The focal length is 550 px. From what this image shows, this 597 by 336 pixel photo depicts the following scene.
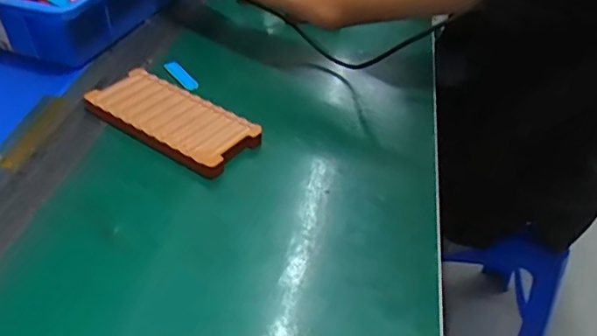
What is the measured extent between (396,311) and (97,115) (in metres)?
0.35

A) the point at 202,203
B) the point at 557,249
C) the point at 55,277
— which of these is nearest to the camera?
the point at 55,277

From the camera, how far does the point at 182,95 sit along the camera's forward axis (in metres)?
0.57

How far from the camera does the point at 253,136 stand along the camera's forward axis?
523 mm

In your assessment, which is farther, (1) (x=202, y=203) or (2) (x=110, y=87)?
(2) (x=110, y=87)

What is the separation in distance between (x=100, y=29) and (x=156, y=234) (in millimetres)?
306

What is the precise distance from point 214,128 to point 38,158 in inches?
6.39

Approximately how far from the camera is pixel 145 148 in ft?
1.72

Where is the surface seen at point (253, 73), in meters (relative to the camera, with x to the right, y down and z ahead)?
(-0.057, -0.120, 0.699)

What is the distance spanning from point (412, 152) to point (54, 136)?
34.9 centimetres

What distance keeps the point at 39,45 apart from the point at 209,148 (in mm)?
263

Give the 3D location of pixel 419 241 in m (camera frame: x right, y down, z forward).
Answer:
(0.099, 0.060, 0.452)

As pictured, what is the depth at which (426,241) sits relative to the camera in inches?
17.77

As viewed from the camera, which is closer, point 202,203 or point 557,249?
point 202,203

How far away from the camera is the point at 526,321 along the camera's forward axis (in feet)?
3.29

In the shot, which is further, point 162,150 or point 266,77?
point 266,77

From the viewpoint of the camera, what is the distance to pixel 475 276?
1465mm

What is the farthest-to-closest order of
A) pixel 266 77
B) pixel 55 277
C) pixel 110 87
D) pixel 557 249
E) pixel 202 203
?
1. pixel 557 249
2. pixel 266 77
3. pixel 110 87
4. pixel 202 203
5. pixel 55 277

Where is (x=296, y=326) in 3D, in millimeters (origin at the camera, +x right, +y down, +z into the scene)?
(-2, 119, 416)

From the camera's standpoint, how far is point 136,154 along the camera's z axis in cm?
52.0

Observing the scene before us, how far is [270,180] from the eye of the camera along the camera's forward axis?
502 mm

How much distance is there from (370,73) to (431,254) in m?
0.25

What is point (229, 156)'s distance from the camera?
0.52m
